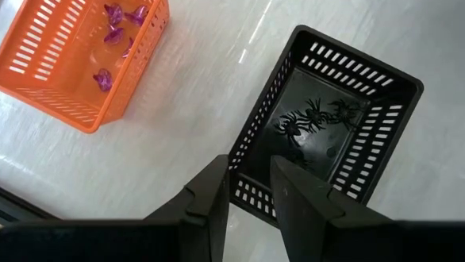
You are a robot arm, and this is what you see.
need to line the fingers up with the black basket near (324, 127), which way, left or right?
It's right for the black basket near (324, 127).
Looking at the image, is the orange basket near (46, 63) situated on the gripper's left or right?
It's left for the orange basket near (46, 63).
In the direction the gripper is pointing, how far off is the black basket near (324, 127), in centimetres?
About 14.0 centimetres along the axis.
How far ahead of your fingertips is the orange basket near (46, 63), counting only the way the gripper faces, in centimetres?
17.0 centimetres or so.
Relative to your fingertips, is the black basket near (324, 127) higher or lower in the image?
In the image, the black basket near (324, 127) appears higher than the fingertips.
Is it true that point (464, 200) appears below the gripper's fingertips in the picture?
Yes.
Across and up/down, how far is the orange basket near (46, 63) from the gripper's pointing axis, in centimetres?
Move 19.6 centimetres left and 2.2 centimetres up.
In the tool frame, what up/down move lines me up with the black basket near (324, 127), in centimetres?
Move the gripper 3.6 centimetres down.
